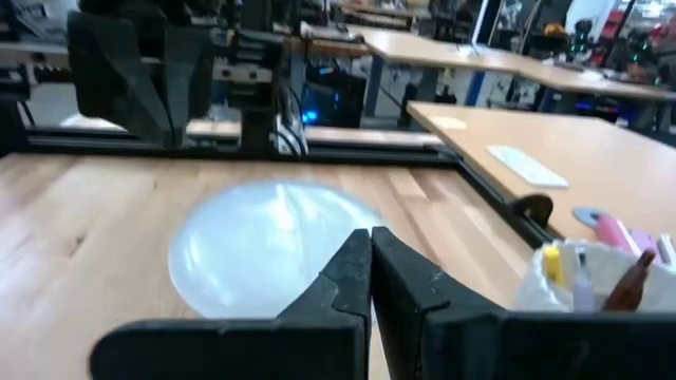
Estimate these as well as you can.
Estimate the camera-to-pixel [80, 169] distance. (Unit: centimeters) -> 47.7 cm
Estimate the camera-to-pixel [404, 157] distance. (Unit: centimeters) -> 60.4 cm
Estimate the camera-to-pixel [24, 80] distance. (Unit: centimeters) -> 18.7 cm
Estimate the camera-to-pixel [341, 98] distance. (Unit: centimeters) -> 248.3 cm
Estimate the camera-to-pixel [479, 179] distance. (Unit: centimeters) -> 55.3 cm
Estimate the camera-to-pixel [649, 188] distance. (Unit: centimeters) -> 66.1 cm
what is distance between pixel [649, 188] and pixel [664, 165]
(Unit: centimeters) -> 22.8 cm
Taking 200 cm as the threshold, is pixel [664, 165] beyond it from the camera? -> no
